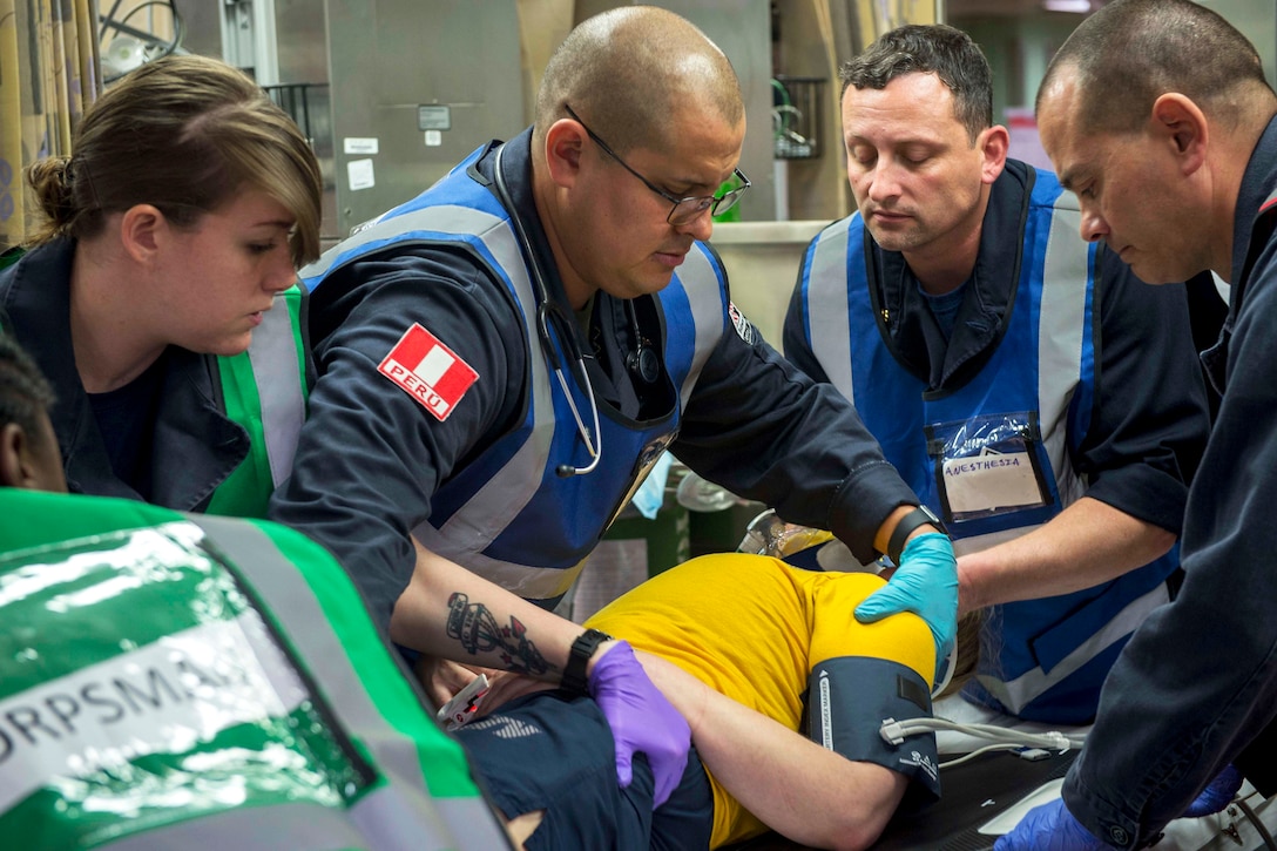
**how long is the black eyeglasses located at (681, 204) actually, not in the image
Measure in feet.**
I'd put the black eyeglasses located at (681, 204) at 0.6 feet.

**Find the depth of the purple nitrile glove located at (640, 721). Measure in feet.**
Estimated at 5.8 feet.

**Width of the medical tubing located at (978, 731) greater than 0.07 feet? Answer yes or no.**
No.

**Estimate how far from the lens the blood pressure cuff located at (865, 713) is. Measure in feet.**
6.3 feet, roughly.

**How far is the blood pressure cuff located at (865, 713) located from the black eyeglasses located at (681, 204)? Measure in feet.**
My estimate is 1.7 feet.

**From this photo, how wide is the man with dark hair located at (1004, 372)? Measure in feet.**
The man with dark hair located at (1004, 372): about 1.3 feet.

**How much is the width of the teal blue glove located at (920, 591)? Measure in feet.**
roughly 0.3 feet

